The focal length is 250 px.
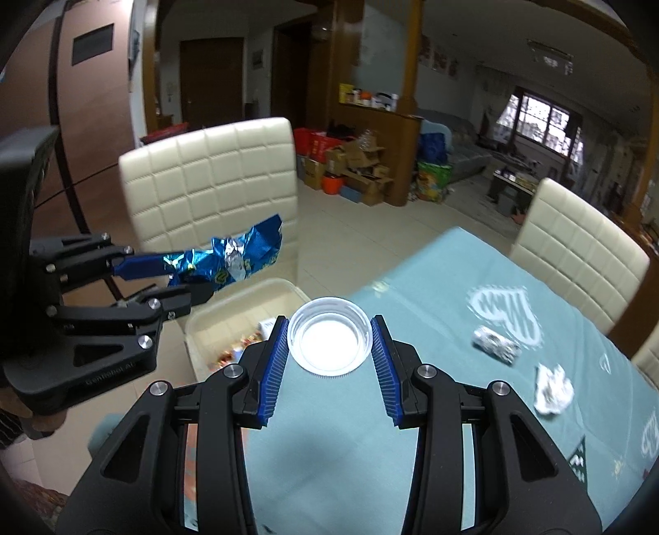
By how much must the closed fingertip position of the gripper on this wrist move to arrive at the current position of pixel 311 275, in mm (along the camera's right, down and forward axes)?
(-107, 34, 1390)

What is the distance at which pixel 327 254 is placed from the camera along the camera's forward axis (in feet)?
5.505

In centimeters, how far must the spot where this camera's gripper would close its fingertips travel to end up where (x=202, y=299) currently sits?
8.5

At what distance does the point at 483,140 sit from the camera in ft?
14.083

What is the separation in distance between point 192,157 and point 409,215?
2027mm

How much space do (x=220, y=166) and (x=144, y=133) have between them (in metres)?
1.518

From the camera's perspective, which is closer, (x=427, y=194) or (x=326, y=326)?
(x=326, y=326)

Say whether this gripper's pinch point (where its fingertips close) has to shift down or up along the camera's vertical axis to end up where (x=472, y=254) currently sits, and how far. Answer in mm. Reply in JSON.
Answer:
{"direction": "up", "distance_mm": 57}

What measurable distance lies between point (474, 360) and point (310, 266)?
134.2 centimetres

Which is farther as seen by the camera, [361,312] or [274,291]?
[274,291]

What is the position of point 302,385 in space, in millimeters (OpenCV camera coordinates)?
(-30, 136, 261)

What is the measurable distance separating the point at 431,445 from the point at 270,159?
56.9 cm

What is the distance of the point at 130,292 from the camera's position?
119.7 cm

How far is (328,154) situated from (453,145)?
8.115ft

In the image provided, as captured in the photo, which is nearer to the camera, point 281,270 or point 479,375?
point 479,375

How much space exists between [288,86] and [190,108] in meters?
1.514

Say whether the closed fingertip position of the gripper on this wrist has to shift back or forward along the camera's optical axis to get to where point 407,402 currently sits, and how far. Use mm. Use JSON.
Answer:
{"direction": "back", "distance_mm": 65}

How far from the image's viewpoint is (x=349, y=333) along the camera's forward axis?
121 mm

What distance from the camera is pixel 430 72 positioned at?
2826mm

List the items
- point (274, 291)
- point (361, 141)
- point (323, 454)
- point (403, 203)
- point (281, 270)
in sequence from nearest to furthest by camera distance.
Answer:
point (323, 454)
point (274, 291)
point (281, 270)
point (361, 141)
point (403, 203)

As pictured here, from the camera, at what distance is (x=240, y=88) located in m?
3.175

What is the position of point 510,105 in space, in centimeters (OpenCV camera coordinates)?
(385.7, -337.8, 355.4)

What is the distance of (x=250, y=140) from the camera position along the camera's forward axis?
47.9 cm

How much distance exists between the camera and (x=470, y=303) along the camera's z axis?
367mm

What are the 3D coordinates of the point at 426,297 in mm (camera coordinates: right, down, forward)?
(152, 52, 376)

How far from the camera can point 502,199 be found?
246.1 centimetres

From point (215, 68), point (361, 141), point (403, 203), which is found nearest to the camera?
point (361, 141)
